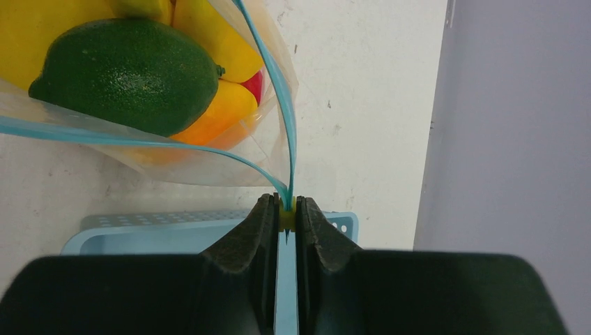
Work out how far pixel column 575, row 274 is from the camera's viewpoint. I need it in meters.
0.441 metres
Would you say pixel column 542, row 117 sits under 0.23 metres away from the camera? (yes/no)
No
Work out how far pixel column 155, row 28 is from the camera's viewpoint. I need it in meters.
0.162 metres
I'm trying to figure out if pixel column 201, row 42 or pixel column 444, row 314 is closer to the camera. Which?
Pixel column 444, row 314
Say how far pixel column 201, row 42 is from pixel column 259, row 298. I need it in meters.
0.175 metres
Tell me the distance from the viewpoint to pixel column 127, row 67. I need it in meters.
0.146 metres
